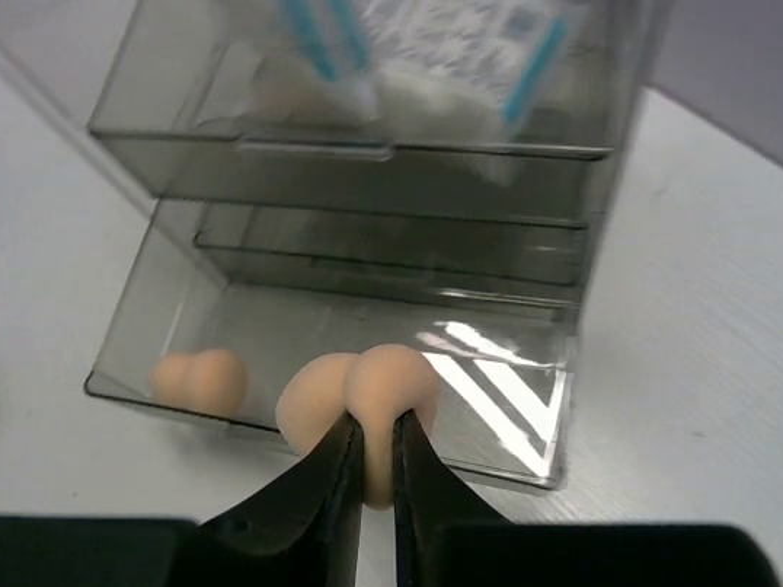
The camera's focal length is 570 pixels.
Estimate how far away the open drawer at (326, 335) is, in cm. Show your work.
Real size ≈ 26.3 cm
Edges: (115, 315), (568, 360)
Apparent size = √((568 - 115)² + (360 - 315)²) = 455 px
Distance from the camera = focal length · real size / apparent size = 570 · 26.3 / 455 = 32.9 cm
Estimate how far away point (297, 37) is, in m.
0.233
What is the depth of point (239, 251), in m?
0.359
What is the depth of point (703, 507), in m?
0.312
